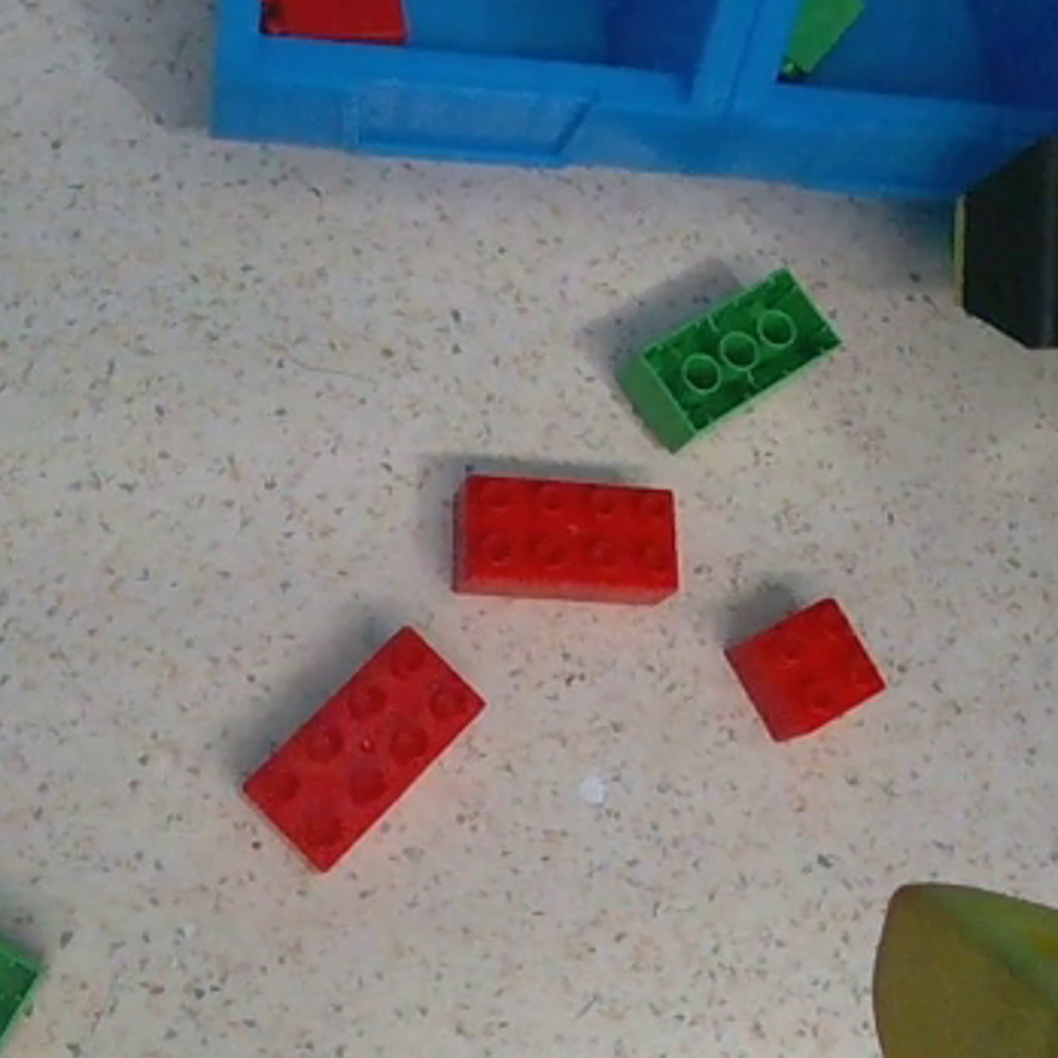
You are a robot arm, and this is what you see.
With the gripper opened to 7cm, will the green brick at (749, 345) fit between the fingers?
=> yes
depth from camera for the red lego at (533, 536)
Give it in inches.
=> approximately 13.4in
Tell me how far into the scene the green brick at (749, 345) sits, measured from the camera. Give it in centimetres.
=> approximately 37.3cm
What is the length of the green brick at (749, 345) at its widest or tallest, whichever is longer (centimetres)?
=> approximately 6.8cm
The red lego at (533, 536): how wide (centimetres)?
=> approximately 3.4cm
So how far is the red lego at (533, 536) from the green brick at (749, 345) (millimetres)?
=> approximately 98mm
